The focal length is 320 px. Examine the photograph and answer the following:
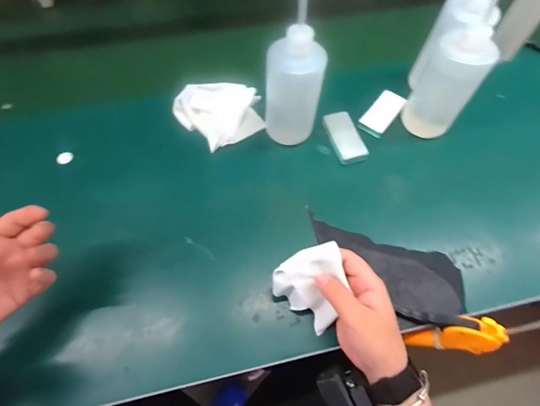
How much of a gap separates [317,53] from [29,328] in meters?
0.481

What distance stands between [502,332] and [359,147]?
11.39 inches

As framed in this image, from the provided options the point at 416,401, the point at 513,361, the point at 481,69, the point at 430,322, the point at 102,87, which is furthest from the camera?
the point at 513,361

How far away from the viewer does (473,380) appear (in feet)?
3.532

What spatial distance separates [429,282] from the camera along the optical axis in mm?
412

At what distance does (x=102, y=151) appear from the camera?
1.719ft

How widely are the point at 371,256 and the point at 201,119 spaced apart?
1.087ft

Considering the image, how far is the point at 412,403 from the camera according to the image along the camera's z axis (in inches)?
12.57

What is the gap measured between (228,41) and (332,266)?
0.562 m

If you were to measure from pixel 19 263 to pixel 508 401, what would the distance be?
1.331 metres

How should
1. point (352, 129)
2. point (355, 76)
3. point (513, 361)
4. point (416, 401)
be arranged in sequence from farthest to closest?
point (513, 361)
point (355, 76)
point (352, 129)
point (416, 401)

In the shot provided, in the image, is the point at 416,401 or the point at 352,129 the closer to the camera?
the point at 416,401

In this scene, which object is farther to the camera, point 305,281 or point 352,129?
point 352,129

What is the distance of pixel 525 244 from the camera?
47.8cm

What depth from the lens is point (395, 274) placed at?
41.9 cm

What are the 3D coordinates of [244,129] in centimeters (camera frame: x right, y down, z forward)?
(-4.2, -12.0, 52.5)

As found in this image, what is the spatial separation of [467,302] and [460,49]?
0.314m

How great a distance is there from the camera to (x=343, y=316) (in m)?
0.336

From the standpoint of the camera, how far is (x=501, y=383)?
104.1 cm

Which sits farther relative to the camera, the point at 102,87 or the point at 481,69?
the point at 102,87

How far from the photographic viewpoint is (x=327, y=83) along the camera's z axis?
0.635 m

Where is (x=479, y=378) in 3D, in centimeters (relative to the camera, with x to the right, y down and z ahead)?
(68.6, 57.4, 107.0)

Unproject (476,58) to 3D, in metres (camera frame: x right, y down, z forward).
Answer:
(0.263, -0.184, 0.409)
